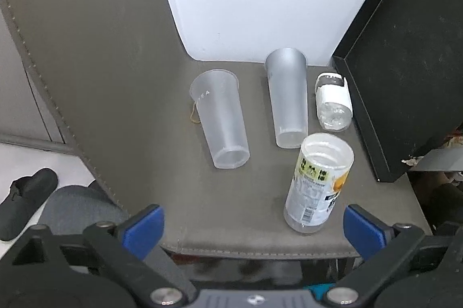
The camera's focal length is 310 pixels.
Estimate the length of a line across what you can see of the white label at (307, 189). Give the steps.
Actual size ≈ 5.9 cm
Edge pixels: (291, 184), (336, 200)
Apparent size = √((336 - 291)² + (200 - 184)²) = 48 px
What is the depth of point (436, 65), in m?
0.44
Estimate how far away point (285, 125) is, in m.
0.50
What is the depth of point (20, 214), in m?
0.68
